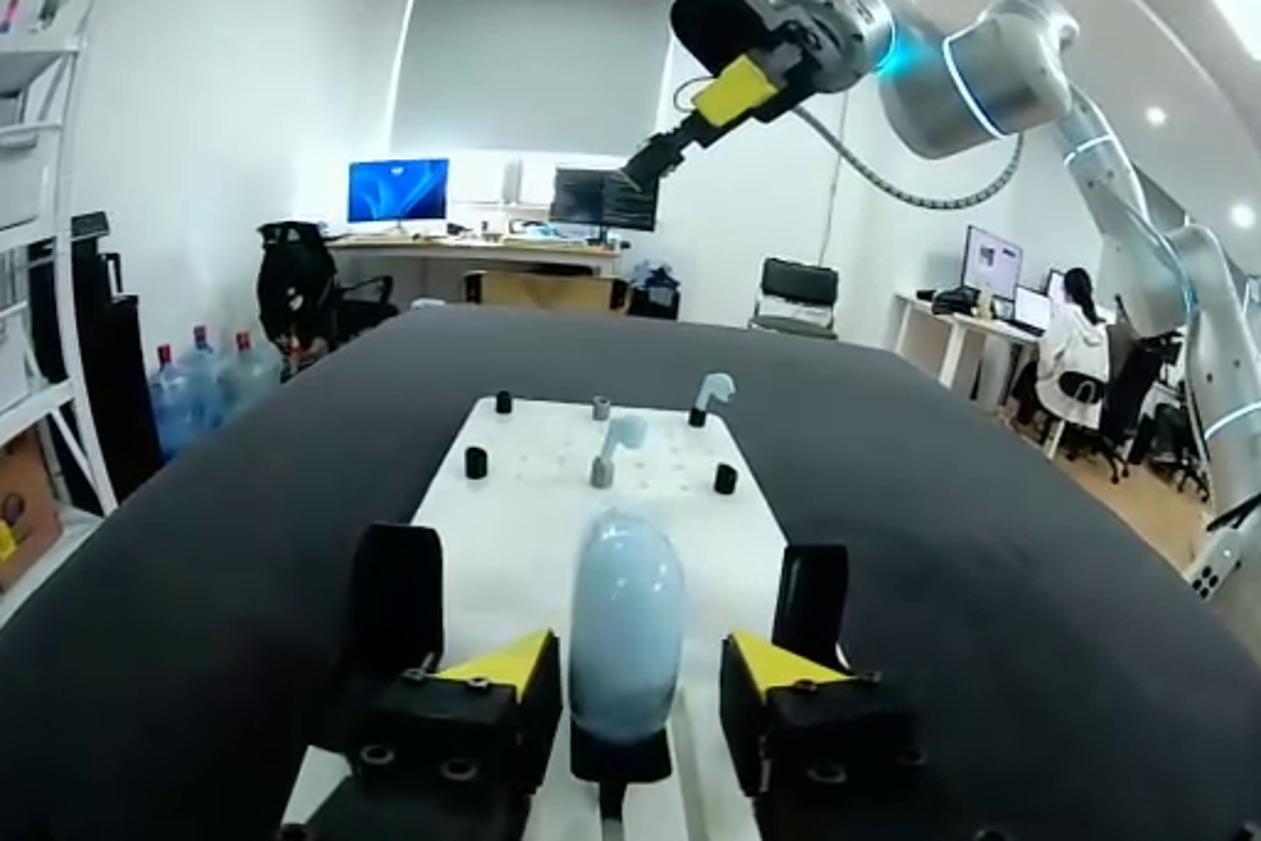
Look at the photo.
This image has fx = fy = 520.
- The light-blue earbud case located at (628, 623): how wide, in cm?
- About 2.1 cm across.
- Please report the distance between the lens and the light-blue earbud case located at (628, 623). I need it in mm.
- The camera is 89 mm from the light-blue earbud case located at (628, 623).
